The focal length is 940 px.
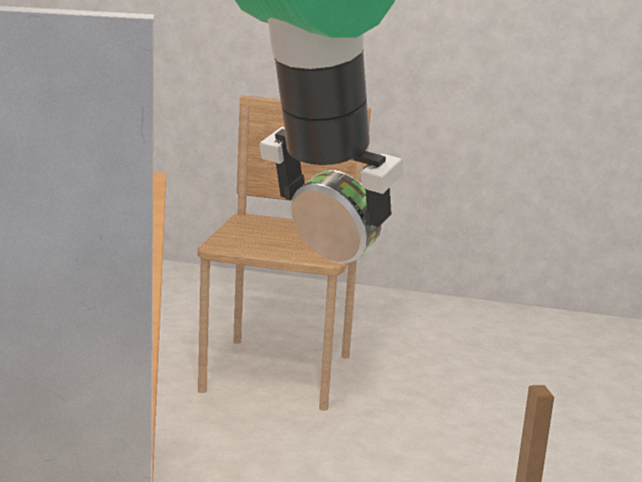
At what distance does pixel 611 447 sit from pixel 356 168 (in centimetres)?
113.7

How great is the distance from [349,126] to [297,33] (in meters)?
0.10

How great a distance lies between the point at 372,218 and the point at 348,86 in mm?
128

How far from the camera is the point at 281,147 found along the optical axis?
859 millimetres

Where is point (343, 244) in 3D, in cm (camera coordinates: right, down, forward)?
(2.1, 0.3, 87.1)

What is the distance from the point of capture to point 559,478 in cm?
252.7

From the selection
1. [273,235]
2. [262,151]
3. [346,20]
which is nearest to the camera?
[346,20]

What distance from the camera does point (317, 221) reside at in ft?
2.87

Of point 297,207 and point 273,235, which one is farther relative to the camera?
point 273,235

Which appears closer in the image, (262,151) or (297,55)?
(297,55)

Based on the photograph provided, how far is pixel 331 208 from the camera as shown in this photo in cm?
85.4

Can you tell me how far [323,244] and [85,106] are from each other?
499 mm

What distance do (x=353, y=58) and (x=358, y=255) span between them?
0.635 ft

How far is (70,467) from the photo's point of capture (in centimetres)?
45.6

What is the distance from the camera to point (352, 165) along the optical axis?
298.6 centimetres

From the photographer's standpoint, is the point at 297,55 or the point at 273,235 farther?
the point at 273,235

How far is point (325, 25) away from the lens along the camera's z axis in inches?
27.74

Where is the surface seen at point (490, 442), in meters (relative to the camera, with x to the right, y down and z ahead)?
(0.489, 0.580, 2.693)

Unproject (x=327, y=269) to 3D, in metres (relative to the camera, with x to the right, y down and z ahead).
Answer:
(0.018, 0.080, 2.676)

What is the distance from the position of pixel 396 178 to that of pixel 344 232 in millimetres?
77

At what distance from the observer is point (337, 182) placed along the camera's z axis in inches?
33.65

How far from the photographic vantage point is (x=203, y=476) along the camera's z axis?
2.45 meters

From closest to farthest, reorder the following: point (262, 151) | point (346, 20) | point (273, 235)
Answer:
point (346, 20) < point (262, 151) < point (273, 235)
